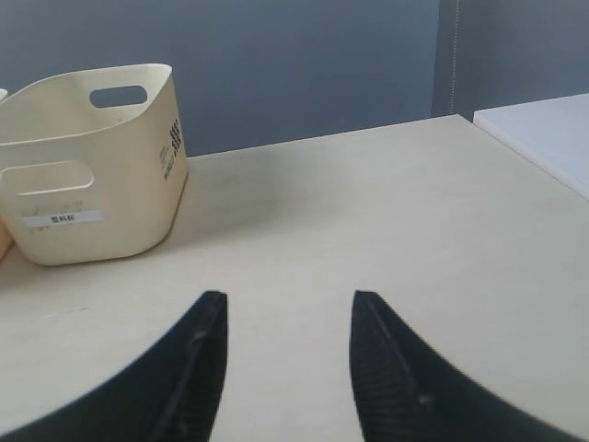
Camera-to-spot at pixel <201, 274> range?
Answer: 43.8 cm
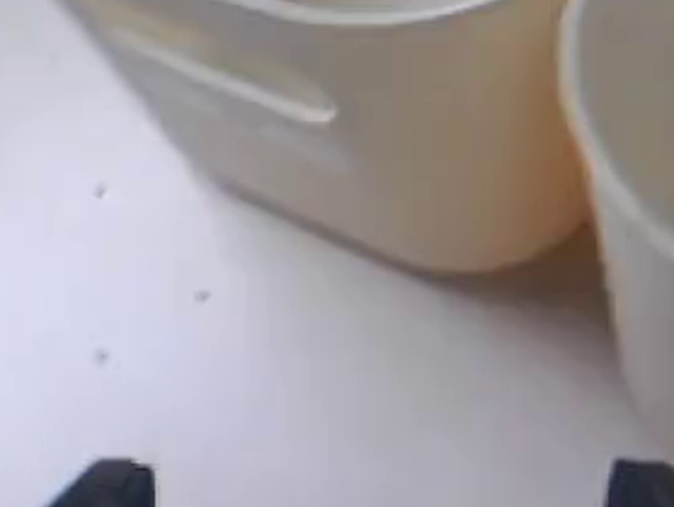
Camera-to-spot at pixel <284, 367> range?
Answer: 35.6 cm
